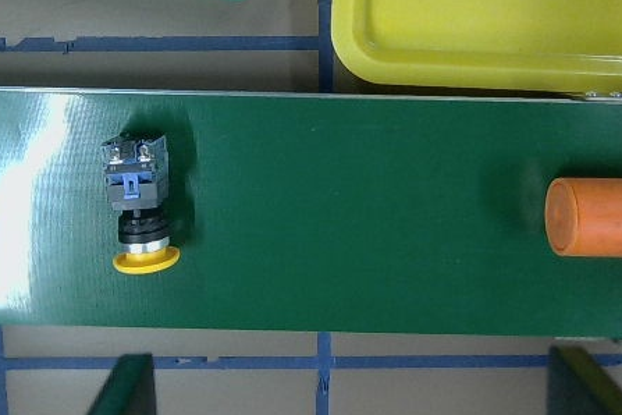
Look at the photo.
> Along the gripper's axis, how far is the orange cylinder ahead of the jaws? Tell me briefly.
Roughly 20.5 centimetres ahead of the tips.
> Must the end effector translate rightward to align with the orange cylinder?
yes
